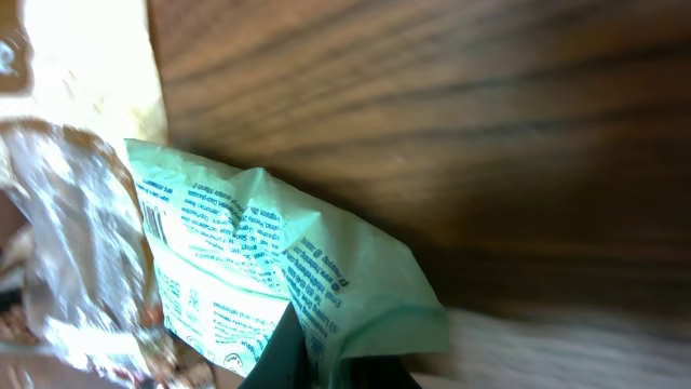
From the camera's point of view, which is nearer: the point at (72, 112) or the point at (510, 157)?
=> The point at (510, 157) is closest.
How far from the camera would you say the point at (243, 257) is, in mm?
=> Roughly 102 mm from the viewpoint.
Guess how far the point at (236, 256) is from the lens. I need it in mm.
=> That's 103 mm.
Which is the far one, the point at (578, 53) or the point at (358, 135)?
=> It's the point at (358, 135).
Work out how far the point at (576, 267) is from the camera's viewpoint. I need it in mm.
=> It's about 74 mm away.
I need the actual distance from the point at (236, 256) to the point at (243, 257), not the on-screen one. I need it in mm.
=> Roughly 3 mm in a straight line.
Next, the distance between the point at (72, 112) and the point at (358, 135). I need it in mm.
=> Roughly 110 mm.
